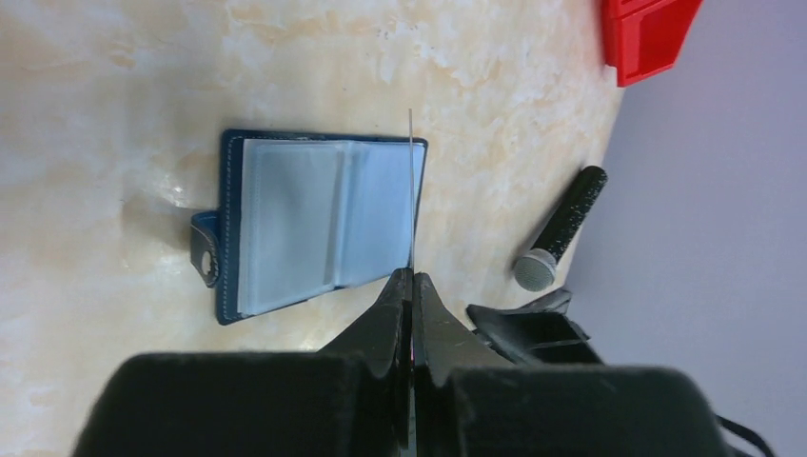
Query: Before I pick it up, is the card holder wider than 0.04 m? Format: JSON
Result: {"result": true}
